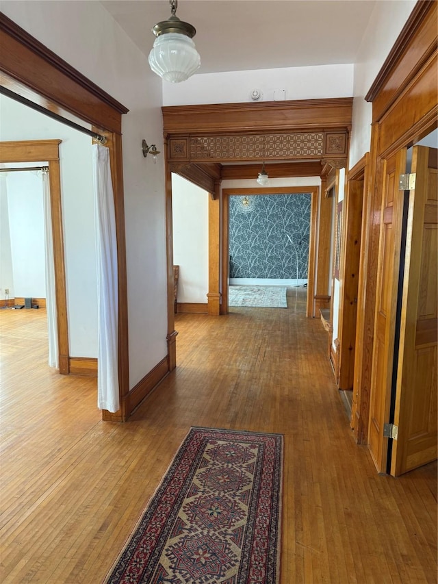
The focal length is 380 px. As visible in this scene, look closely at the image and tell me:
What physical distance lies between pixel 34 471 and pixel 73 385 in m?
1.59

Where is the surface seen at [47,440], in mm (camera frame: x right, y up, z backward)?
(-1311, -1135, -2877)

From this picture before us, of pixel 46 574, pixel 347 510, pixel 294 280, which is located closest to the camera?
pixel 46 574

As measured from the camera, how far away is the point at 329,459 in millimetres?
2625

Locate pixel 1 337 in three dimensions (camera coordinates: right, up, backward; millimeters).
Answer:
(-3313, -686, -5719)

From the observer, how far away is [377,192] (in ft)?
8.64

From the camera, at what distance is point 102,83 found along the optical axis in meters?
2.79

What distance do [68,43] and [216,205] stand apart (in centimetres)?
504

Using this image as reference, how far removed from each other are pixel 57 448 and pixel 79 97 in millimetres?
2460

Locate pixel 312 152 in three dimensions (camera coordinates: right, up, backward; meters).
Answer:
(0.95, 1.43, -3.84)

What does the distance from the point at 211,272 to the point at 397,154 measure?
5414mm

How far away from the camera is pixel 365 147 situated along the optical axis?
2.97 meters

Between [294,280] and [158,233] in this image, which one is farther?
[294,280]

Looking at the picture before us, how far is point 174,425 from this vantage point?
10.3 ft

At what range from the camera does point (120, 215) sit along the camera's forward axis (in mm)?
3076

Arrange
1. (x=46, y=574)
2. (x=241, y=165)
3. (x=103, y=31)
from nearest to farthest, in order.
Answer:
(x=46, y=574), (x=103, y=31), (x=241, y=165)

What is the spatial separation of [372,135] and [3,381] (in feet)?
13.8

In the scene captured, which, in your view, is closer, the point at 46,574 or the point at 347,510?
the point at 46,574

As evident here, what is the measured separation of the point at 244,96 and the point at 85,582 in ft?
13.1

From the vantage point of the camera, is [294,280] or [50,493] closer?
[50,493]

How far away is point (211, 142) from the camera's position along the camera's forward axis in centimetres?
397

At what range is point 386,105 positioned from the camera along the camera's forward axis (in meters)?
2.30

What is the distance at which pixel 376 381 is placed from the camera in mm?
2650
